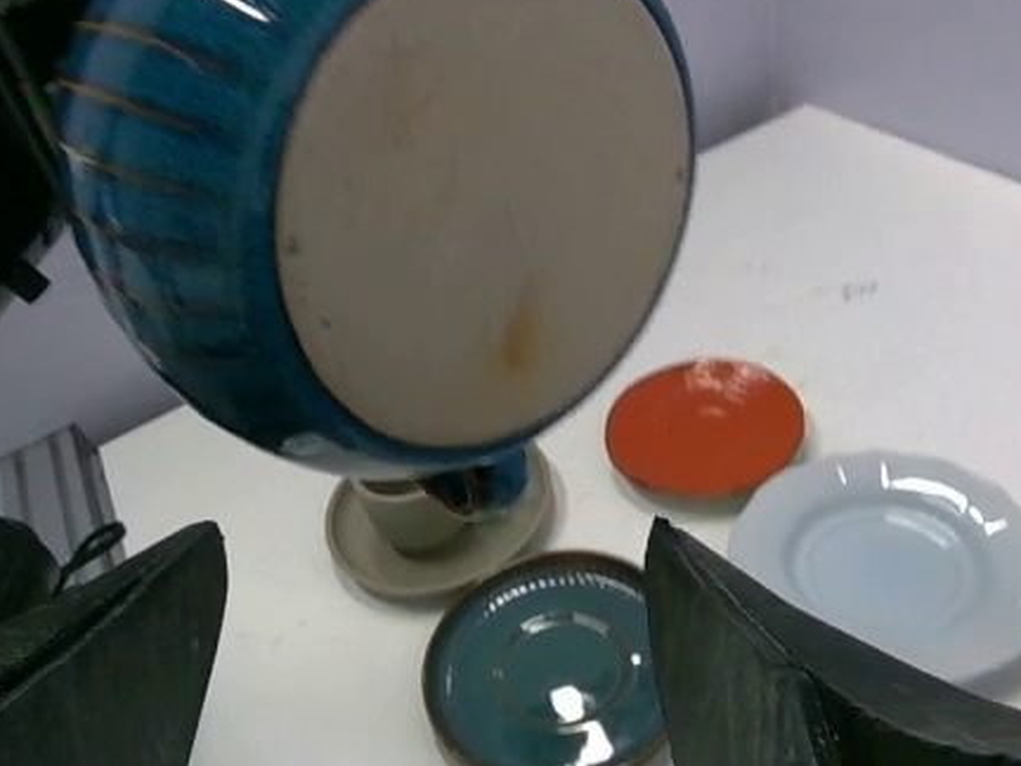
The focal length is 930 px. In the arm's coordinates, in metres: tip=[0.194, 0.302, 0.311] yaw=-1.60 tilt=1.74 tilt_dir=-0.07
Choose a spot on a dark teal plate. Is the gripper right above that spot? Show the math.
Dark teal plate: pixel (554, 672)
Going straight down, the gripper lands at: (430, 548)
Error right in the picture ≈ -0.025 m, after correcting for the viewing angle (in raw pixels, the point is right of the landing spot)
Error up in the picture ≈ 0.182 m, after correcting for the viewing angle (in raw pixels, the point is below the landing spot)
Picture right, in the arm's axes = (cos(yaw), sin(yaw)) = (cos(-1.60), sin(-1.60)) = (-0.029, -1.000)
Picture up, in the arm's axes = (-sin(yaw), cos(yaw)) = (1.000, -0.029)
Move = error right × picture right + error up × picture up = -0.025 × (-0.029, -1.000) + 0.182 × (1.000, -0.029) = (0.183, 0.020) m
Target = tip + move = (0.194, 0.302) + (0.183, 0.020) = (0.377, 0.322) m
Distance to move = √(0.183² + 0.020²) = 0.184 m
Lined up (within 0.02 m)? 0.184 ≥ 0.02, so no
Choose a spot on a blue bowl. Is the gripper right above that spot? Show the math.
Blue bowl: pixel (445, 157)
Going straight down, the gripper lands at: (430, 548)
Error right in the picture ≈ 0.020 m
Error up in the picture ≈ -0.001 m
Picture right, in the arm's axes = (cos(yaw), sin(yaw)) = (cos(-1.60), sin(-1.60)) = (-0.029, -1.000)
Picture up, in the arm's axes = (-sin(yaw), cos(yaw)) = (1.000, -0.029)
Move = error right × picture right + error up × picture up = 0.020 × (-0.029, -1.000) + (-0.001) × (1.000, -0.029) = (-0.002, -0.020) m
Target = tip + move = (0.194, 0.302) + (-0.002, -0.020) = (0.192, 0.282) m
Distance to move = √((-0.002)² + (-0.020)²) = 0.02010 m
Lined up (within 0.02 m)? 0.02010 ≥ 0.02, so no
